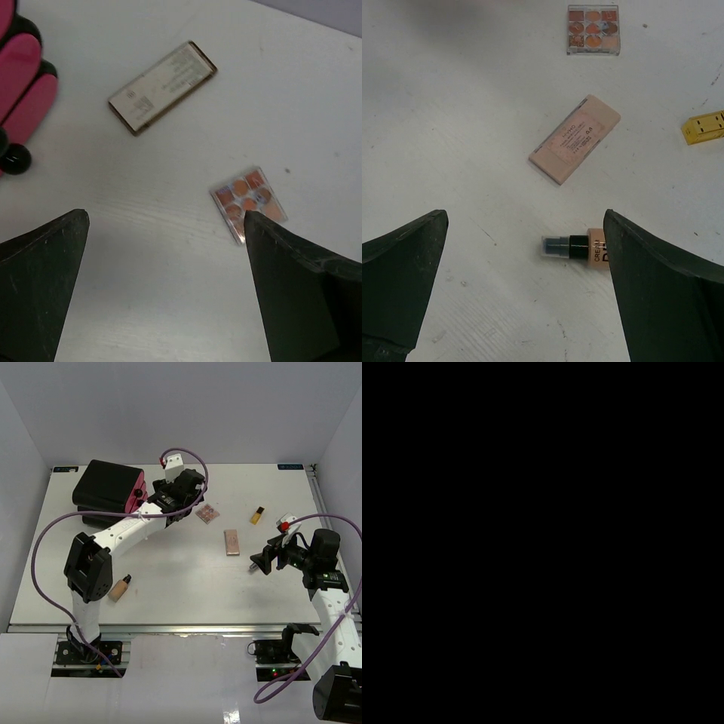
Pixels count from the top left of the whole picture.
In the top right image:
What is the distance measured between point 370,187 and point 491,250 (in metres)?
0.154

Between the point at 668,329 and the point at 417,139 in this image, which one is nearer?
the point at 668,329

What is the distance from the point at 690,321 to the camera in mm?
68

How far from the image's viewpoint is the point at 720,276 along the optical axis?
71mm

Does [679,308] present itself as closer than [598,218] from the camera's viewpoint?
Yes

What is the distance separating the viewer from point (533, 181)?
31.8 centimetres

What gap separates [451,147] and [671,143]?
0.809 feet

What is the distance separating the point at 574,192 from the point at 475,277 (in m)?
0.131

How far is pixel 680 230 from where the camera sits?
29.8 centimetres

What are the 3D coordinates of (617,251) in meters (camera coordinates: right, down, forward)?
(0.032, 0.030, 0.127)

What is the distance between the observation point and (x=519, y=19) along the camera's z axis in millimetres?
391

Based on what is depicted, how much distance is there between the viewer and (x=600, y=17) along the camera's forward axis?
1.252 ft

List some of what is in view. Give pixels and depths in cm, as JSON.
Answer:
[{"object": "slim tube", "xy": [579, 248], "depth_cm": 26.7}, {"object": "yellow tube", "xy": [722, 123], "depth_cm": 31.1}, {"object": "square palette", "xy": [594, 28], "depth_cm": 37.5}, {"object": "long pink palette", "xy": [575, 139], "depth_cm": 32.2}]

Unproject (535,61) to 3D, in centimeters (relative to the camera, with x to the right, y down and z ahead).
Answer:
(-1.0, -14.9, 36.9)

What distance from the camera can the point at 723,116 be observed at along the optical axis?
0.313m

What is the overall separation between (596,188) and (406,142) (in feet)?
0.725

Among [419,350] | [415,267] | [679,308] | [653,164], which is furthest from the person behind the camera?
[653,164]

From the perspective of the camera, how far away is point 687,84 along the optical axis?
1.158 feet
